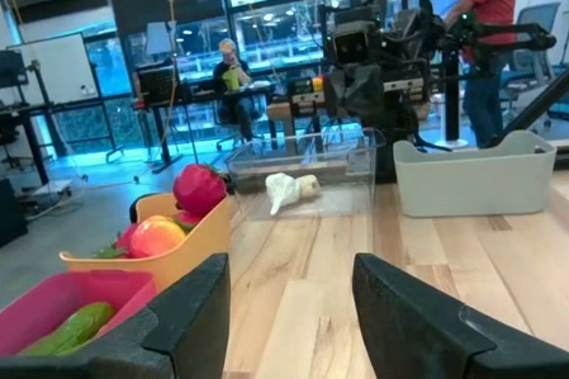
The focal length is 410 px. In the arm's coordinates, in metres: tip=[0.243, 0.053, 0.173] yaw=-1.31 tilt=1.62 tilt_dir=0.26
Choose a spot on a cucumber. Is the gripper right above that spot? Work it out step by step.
Cucumber: at (93, 314)
Spot straight below the gripper: below the image
Gap right in the image ≈ -0.187 m
Gap up in the image ≈ 0.239 m
Image right, in the arm's axes = (cos(yaw), sin(yaw)) = (cos(-1.31), sin(-1.31)) = (0.258, -0.966)
Image up, in the arm's axes = (-sin(yaw), cos(yaw)) = (0.966, 0.258)
Move = gap right · image right + gap up · image up = -0.187 · (0.258, -0.966) + 0.239 · (0.966, 0.258) = (0.183, 0.242) m
Goal = tip + move = (0.243, 0.053) + (0.183, 0.242) = (0.426, 0.295) m
Length of the move = √(0.183² + 0.242²) = 0.303 m
Lined up (within 0.02 m)? 0.303 ≥ 0.02, so no
